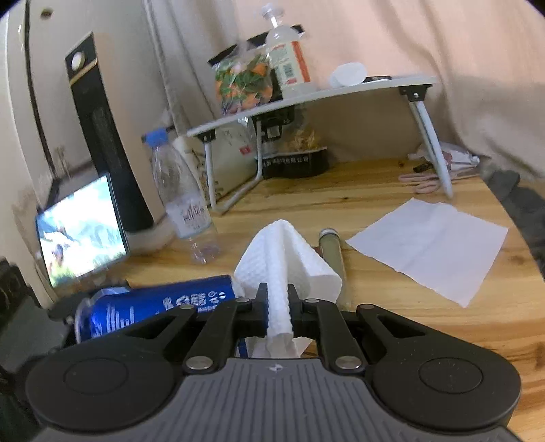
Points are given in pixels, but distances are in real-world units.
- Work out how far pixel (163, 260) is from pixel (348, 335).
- 461 mm
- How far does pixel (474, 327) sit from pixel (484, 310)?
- 27 mm
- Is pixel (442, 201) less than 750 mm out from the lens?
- Yes
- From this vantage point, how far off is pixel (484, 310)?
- 176 mm
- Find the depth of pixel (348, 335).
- 68 mm
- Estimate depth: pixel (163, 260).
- 461 mm
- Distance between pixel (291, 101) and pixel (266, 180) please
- 388 mm
